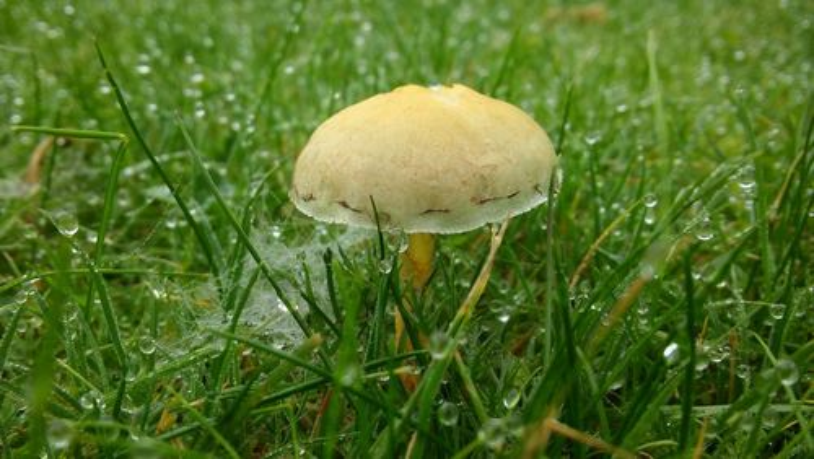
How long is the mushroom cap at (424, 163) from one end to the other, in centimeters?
About 3.7 cm.

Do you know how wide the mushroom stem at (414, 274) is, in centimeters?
About 0.5 cm.

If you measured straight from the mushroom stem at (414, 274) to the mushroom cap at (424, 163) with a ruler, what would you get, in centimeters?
About 3.0 cm.

